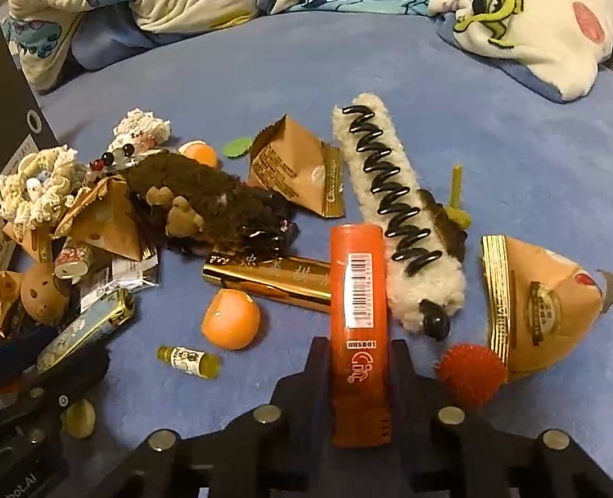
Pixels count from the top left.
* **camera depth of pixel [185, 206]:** 14.3 centimeters
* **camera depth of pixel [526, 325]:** 10.1 centimeters
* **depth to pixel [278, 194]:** 16.7 centimeters
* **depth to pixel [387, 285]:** 12.4 centimeters
